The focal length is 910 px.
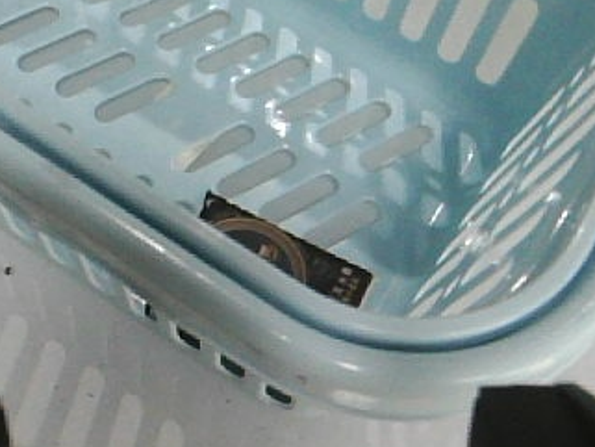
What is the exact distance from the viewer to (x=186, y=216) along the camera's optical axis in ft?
0.624

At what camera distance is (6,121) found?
19.7 cm

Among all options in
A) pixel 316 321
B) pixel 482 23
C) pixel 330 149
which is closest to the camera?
pixel 316 321

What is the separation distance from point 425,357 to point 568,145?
0.367 feet

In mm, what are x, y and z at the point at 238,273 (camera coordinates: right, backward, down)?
(-12, -186, 10)

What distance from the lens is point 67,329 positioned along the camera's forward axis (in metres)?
0.368

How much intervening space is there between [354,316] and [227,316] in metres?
0.026

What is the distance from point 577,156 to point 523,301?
69 mm

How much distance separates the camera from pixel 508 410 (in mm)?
104

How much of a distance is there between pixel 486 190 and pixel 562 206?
0.161 metres

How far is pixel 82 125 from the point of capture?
401mm

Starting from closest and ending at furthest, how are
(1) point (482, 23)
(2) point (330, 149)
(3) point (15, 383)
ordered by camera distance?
(3) point (15, 383), (1) point (482, 23), (2) point (330, 149)

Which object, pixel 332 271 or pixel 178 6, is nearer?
pixel 332 271

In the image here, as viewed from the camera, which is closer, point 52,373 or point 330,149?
point 52,373

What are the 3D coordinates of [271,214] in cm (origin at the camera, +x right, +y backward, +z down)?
(-1.1, -39.3, -0.4)

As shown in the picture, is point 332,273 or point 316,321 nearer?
point 316,321

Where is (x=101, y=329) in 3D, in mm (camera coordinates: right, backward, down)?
(-81, -370, 43)

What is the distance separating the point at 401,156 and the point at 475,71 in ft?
0.158

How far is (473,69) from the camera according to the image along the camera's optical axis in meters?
0.405

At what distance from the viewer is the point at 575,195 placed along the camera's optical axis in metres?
0.211

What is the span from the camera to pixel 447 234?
1.310 ft

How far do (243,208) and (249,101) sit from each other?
5.5 centimetres

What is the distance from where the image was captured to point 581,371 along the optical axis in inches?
15.31
